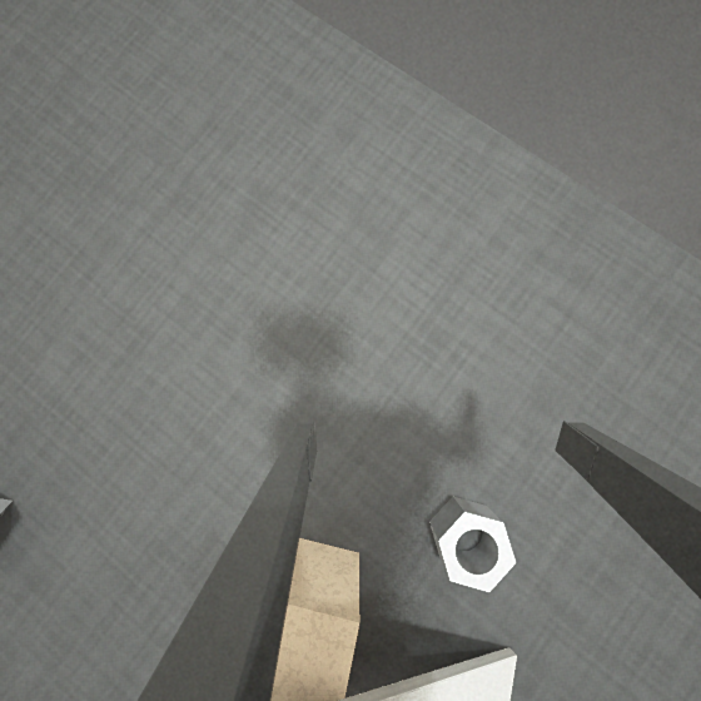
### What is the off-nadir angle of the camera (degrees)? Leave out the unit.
5

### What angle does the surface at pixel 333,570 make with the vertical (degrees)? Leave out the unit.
0

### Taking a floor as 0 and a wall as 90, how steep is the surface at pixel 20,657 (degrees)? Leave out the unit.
0

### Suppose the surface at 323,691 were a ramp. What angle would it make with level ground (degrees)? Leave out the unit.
0

